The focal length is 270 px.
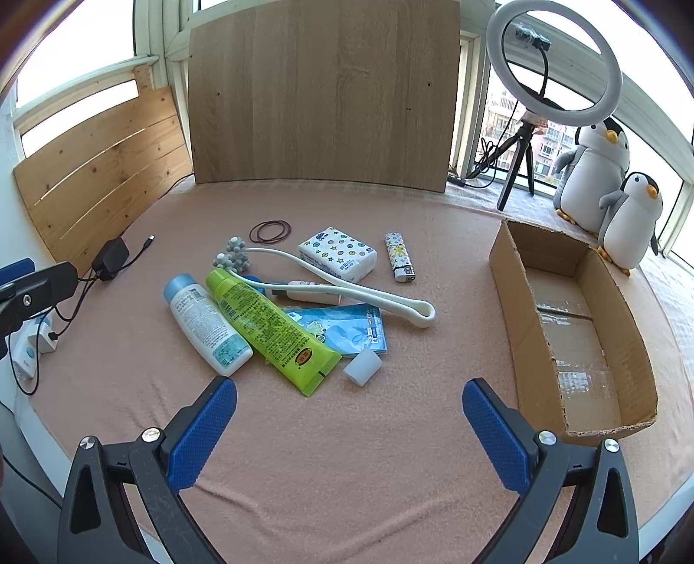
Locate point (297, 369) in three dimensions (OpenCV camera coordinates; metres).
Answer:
(-0.042, 0.057, 0.216)

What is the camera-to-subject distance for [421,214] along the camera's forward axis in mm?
395

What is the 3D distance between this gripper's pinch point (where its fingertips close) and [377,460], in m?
0.098

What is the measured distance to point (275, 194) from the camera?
449 millimetres

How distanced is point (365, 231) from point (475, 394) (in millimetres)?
303

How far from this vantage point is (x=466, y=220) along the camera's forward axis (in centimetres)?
39.0

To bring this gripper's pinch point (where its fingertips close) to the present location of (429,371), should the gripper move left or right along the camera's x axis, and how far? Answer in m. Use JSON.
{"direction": "right", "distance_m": 0.071}

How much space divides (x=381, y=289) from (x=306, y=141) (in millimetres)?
344

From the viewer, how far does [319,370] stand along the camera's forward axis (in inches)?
8.59

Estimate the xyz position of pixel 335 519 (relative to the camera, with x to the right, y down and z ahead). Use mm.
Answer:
(-9, 156, 144)

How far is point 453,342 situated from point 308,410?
14.9 centimetres

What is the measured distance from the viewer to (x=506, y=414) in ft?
0.239

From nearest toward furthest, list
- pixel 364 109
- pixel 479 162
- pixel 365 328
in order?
pixel 365 328 < pixel 364 109 < pixel 479 162

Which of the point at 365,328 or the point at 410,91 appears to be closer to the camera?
the point at 365,328

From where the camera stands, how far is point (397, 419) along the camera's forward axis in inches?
7.76

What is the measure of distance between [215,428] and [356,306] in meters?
0.198

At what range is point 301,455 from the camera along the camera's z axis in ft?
0.584

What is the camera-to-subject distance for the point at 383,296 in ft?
0.831

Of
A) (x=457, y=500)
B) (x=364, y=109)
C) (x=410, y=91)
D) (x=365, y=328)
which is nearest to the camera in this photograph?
(x=457, y=500)

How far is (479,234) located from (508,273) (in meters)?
0.131

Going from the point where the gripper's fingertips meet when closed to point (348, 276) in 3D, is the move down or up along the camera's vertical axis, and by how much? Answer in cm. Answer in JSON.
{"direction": "up", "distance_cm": 6.2}

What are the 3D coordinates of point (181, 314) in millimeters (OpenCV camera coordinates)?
(-168, 14, 234)

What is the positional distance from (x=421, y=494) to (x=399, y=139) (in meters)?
0.503

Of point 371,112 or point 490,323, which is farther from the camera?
point 371,112

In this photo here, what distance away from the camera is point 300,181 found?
48.0 cm

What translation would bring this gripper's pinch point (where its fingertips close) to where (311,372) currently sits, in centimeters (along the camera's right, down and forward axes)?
(-3.1, 2.3, 8.7)

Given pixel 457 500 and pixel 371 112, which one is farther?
pixel 371 112
